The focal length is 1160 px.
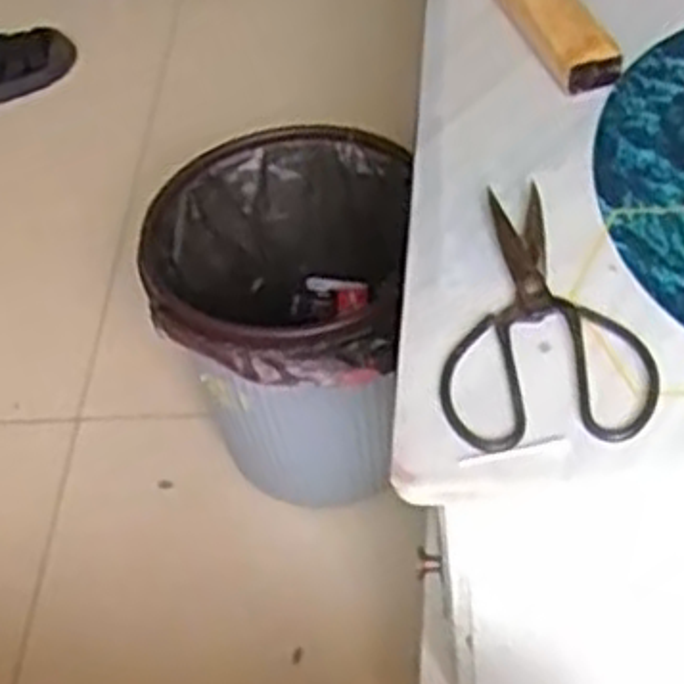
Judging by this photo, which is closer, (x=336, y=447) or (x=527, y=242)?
(x=527, y=242)

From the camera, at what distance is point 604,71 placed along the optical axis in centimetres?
80.5

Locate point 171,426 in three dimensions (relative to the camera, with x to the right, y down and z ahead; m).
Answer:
(-0.165, 0.082, 1.141)

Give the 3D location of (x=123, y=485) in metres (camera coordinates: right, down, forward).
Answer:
(-0.207, 0.137, 1.116)

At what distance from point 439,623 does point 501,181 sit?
0.324 meters

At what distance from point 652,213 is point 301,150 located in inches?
15.37

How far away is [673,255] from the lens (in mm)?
694

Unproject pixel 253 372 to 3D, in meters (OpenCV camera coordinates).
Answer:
(-0.065, 0.023, 0.871)

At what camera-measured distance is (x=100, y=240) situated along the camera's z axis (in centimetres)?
152.1

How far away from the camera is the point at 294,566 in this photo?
103.6 centimetres

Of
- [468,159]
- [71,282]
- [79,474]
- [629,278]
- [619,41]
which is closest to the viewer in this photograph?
[629,278]

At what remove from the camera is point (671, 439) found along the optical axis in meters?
0.593

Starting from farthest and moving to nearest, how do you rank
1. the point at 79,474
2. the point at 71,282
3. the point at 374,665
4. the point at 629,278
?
the point at 71,282 > the point at 79,474 > the point at 374,665 > the point at 629,278

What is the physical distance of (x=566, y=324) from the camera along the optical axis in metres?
0.659

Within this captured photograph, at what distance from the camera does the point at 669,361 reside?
2.078ft

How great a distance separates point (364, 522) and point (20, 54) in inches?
33.55

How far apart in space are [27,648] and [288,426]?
303 millimetres

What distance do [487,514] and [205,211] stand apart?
49.6cm

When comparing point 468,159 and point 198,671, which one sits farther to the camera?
point 198,671

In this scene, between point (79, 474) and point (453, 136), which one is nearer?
point (453, 136)

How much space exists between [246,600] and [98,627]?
133 millimetres

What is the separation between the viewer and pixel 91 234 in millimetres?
1520

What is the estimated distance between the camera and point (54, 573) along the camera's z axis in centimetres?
108.0
